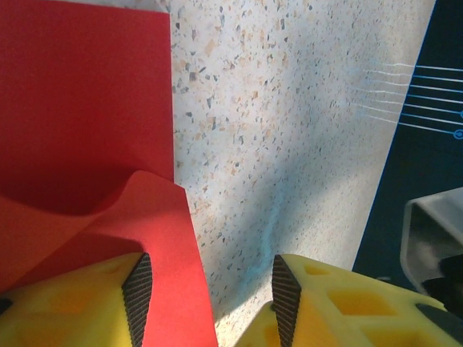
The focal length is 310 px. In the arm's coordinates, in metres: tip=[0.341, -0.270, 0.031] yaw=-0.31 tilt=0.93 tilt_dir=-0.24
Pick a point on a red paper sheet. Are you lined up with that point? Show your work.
Red paper sheet: pixel (61, 84)
Spot straight below the gripper: (175, 248)
Error right in the picture: about -0.025 m
Error up in the picture: about 0.056 m
Picture right, in the arm's axes = (cos(yaw), sin(yaw)) = (cos(-0.31), sin(-0.31)) = (0.952, -0.305)
Picture up, in the arm's axes = (-sin(yaw), cos(yaw)) = (0.305, 0.952)
Move = error right * picture right + error up * picture up = -0.025 * (0.952, -0.305) + 0.056 * (0.305, 0.952) = (-0.007, 0.061) m
Target = tip + move = (0.341, -0.270) + (-0.007, 0.061) = (0.334, -0.209) m
Distance to move = sqrt((-0.007)^2 + 0.061^2) = 0.061 m
Lined up (within 0.02 m)? 0.061 >= 0.02, so no
